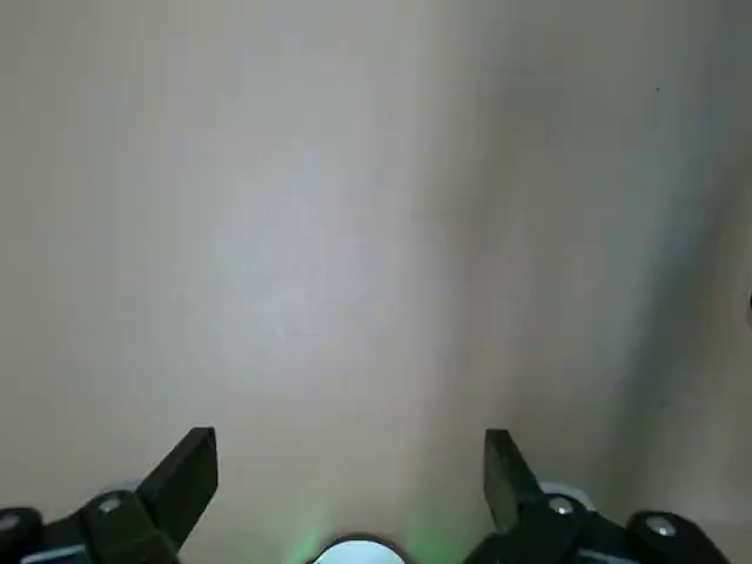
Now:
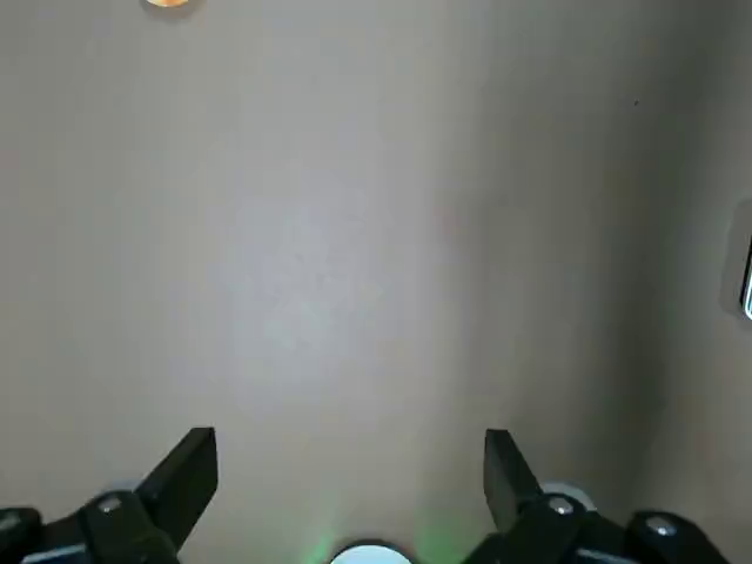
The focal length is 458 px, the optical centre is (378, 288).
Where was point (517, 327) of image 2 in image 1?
[520, 324]
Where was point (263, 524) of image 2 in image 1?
[251, 517]
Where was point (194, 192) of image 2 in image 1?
[185, 172]
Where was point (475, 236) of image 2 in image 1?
[480, 229]
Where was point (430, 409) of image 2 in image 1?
[427, 405]
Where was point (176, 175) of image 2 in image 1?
[166, 153]
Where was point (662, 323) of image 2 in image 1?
[668, 324]
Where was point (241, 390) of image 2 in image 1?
[231, 381]
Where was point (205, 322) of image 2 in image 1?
[194, 310]
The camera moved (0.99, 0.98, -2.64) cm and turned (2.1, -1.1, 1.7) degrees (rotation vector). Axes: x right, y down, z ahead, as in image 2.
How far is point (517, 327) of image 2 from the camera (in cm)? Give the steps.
In image 1: (520, 324)
Lens distortion: small
With the camera's turn undone = (520, 324) rotated by (-2.1, 1.1, -1.7) degrees = (531, 337)
Disparity in x = 531 − 517 = 14 px
Pixels from centre = 531 − 378 = 153 px
Depth = (focal length × move right − pixels from centre × move ahead) ÷ disparity = (458 × 0.99 − 153 × (-2.64)) ÷ 14 = (453.42 − (-403.92)) ÷ 14 = 857.34 ÷ 14 = 61.2 cm
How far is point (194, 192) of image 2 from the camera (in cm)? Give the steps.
In image 1: (185, 172)
Lens distortion: small
With the camera's turn undone = (185, 172) rotated by (-2.1, 1.1, -1.7) degrees = (194, 196)
Disparity in y = 196 − 192 = 4 px, too small to triangulate
Depth ≈ 57.5 cm
